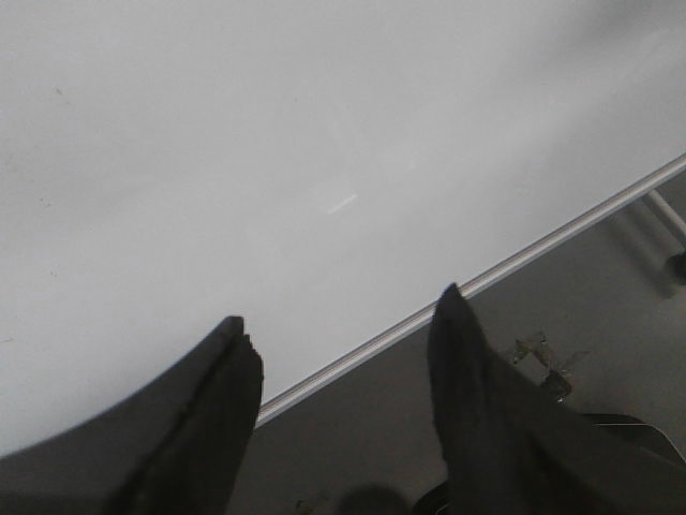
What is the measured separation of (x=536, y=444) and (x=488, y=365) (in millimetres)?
22

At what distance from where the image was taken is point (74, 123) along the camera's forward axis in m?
0.256

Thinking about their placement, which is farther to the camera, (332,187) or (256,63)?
(332,187)

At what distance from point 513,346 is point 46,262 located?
1.020m

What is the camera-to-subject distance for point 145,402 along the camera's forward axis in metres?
0.080

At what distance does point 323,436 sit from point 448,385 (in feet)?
3.447

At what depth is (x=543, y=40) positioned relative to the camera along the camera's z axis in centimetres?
34.7

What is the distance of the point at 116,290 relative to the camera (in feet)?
1.011

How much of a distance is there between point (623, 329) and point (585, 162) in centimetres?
86.7

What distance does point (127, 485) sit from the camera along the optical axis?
6.0 centimetres

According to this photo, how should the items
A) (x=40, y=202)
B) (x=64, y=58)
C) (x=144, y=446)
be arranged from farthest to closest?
(x=40, y=202) > (x=64, y=58) > (x=144, y=446)

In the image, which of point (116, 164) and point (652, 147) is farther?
point (652, 147)

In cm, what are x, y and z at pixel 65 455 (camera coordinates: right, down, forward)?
(-3.5, 2.8, 6.6)

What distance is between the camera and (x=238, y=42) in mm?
270

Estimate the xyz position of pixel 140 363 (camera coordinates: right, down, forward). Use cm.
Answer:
(-13.1, 8.3, 34.1)

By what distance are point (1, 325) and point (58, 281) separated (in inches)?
1.51

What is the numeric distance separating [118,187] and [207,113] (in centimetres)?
6.1

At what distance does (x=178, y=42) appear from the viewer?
25.8 cm

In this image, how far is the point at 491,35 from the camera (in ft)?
1.081

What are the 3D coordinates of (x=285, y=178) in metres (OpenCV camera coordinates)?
(-0.035, -0.033, 0.319)

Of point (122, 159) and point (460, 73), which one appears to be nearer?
point (122, 159)

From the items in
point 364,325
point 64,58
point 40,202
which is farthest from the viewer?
point 364,325

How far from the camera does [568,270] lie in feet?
3.891
